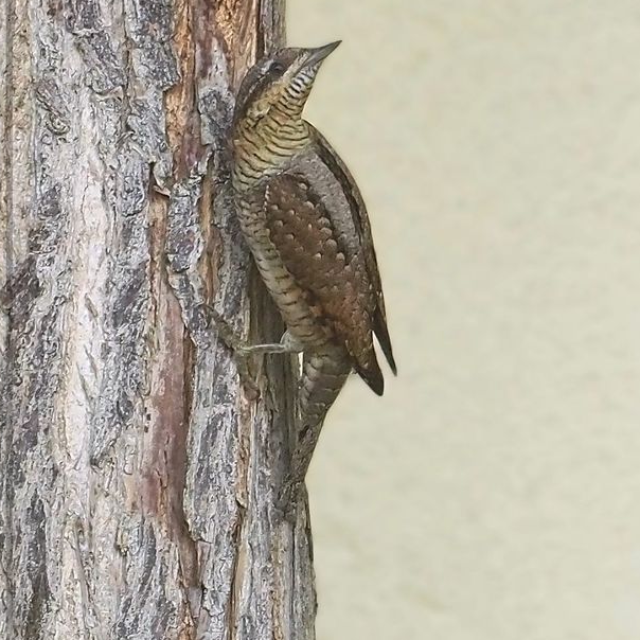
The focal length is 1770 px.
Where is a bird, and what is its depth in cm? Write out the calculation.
Position in the image: (306, 243)
Edges: (273, 51), (294, 516)
Size in pixels = sqrt((294 - 273)**2 + (516 - 51)**2) = 465 px
True size ~ 15.5 cm
Depth = focal length * true size / size in pixels = 1770 * 15.5 / 465 = 59.0 cm
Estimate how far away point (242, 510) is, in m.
0.585
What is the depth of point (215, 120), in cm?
57.6
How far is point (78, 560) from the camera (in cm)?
56.2
